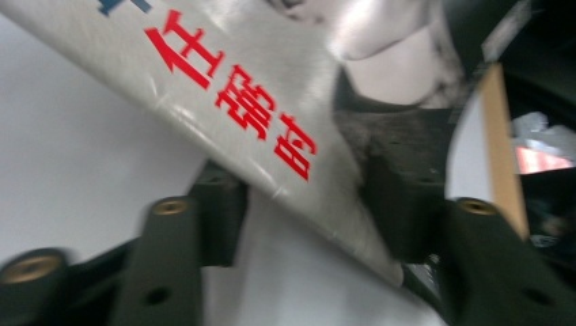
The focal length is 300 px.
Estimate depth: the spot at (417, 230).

Looks like 2.5 in.

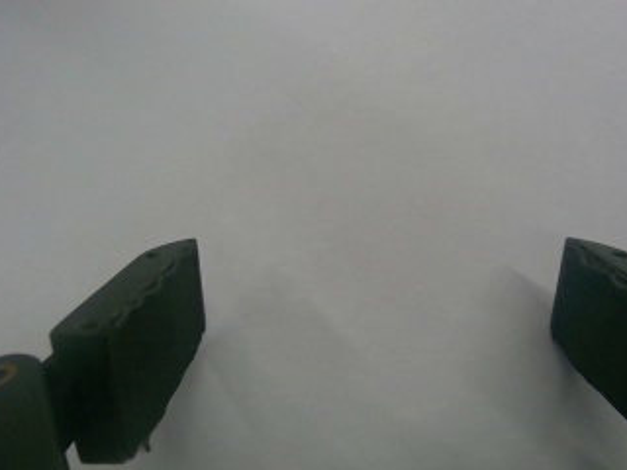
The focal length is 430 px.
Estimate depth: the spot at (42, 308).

Looks like 4.1 in.

